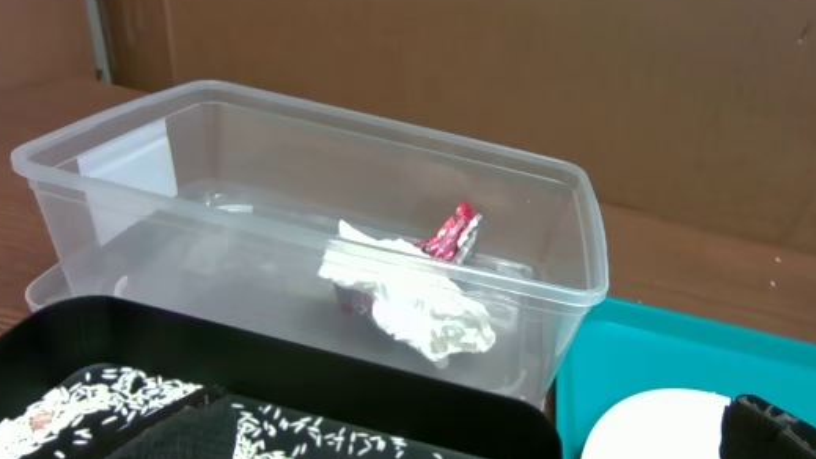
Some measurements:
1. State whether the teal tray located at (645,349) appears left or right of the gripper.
Hmm, right.
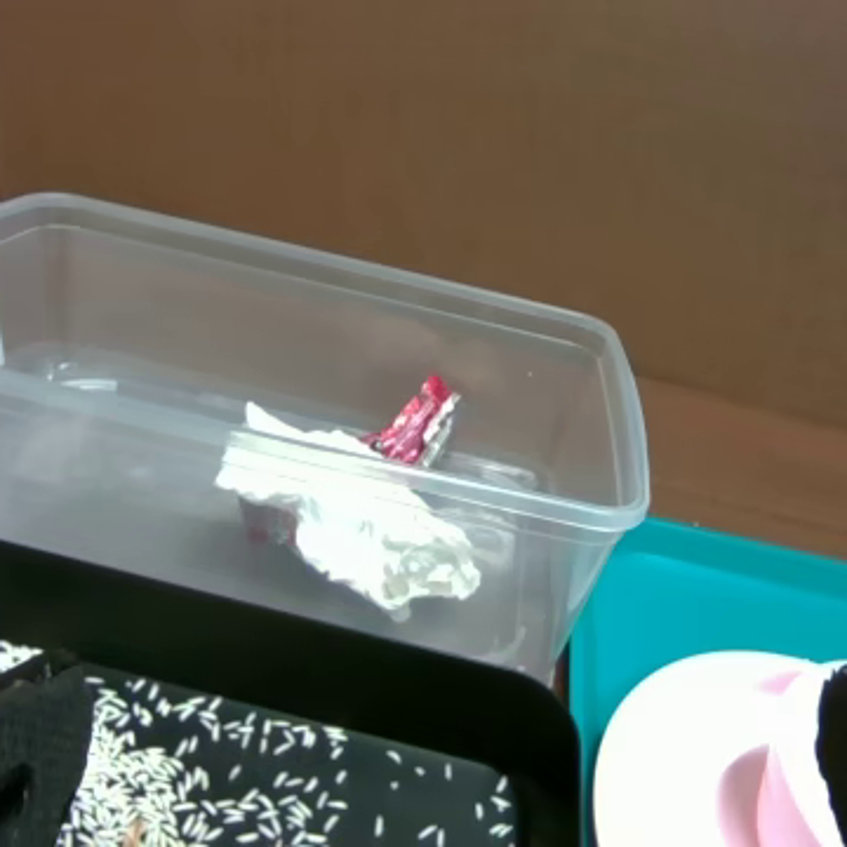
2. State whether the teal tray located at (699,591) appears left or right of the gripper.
Hmm, right.
